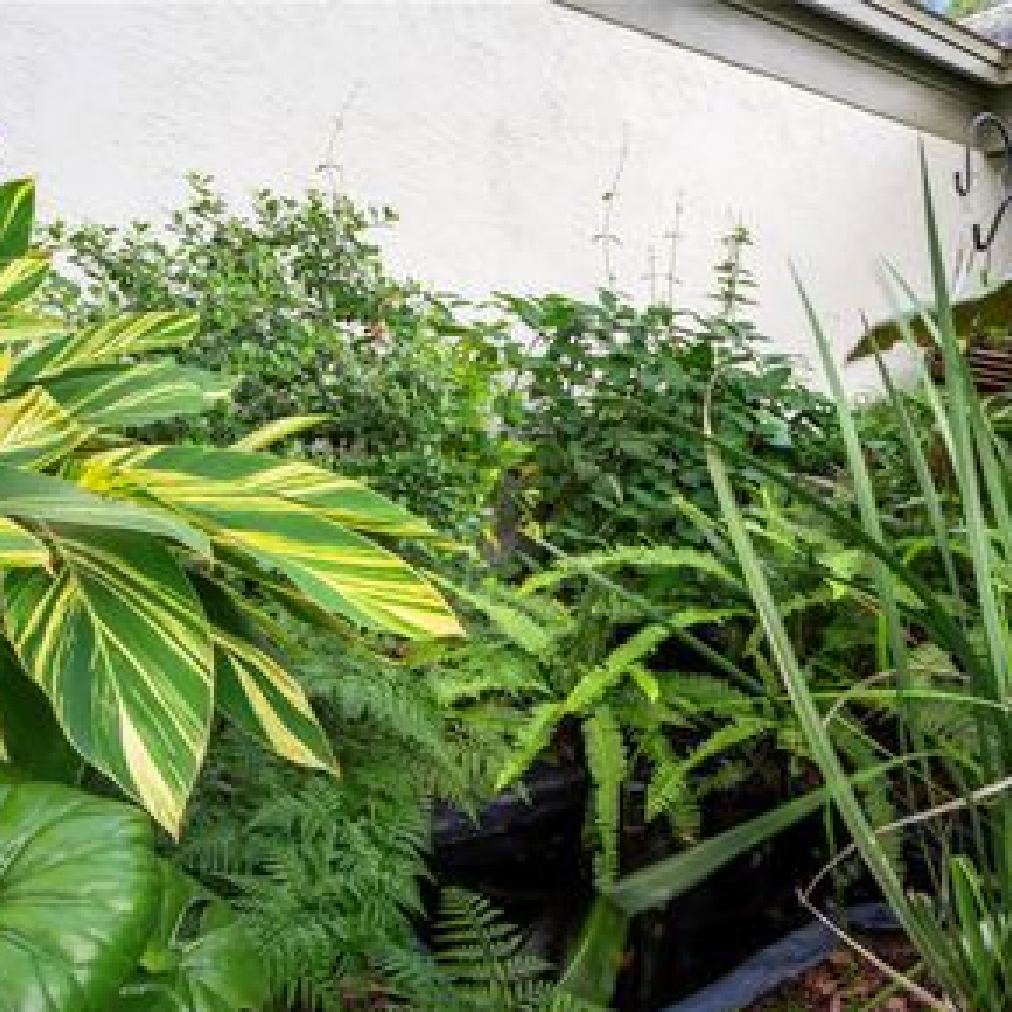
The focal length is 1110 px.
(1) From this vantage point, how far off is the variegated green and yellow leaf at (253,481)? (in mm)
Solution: Looks like 1143 millimeters.
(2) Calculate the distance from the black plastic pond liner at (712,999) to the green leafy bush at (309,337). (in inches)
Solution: approx 49.7 inches
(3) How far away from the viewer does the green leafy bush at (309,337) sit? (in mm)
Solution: Around 1920 millimeters.
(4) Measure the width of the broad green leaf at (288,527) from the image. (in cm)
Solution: roughly 10.9 centimeters
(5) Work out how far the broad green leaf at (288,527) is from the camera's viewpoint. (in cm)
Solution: 108.7 centimeters from the camera.
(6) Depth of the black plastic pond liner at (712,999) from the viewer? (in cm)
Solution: Maybe 161.5 centimeters.
